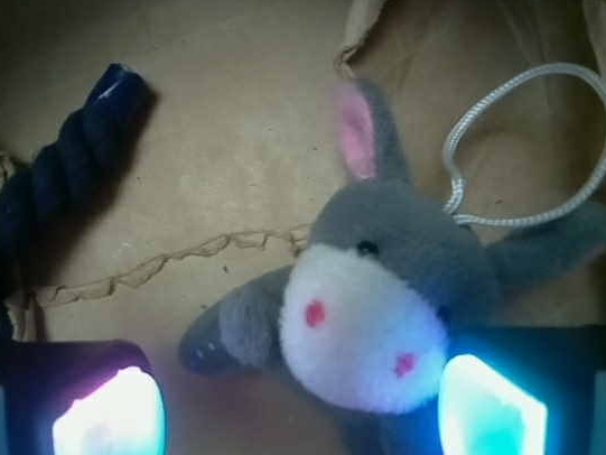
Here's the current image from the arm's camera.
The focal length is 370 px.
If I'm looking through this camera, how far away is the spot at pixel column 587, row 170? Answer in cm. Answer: approximately 9.5 cm
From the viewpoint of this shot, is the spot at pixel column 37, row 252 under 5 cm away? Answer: no
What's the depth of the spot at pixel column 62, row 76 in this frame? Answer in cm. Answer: approximately 10.2 cm
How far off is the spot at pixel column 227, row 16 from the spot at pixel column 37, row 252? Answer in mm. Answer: approximately 86 mm
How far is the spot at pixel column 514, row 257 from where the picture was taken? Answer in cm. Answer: approximately 7.4 cm
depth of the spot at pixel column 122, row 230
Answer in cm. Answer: approximately 10.1 cm
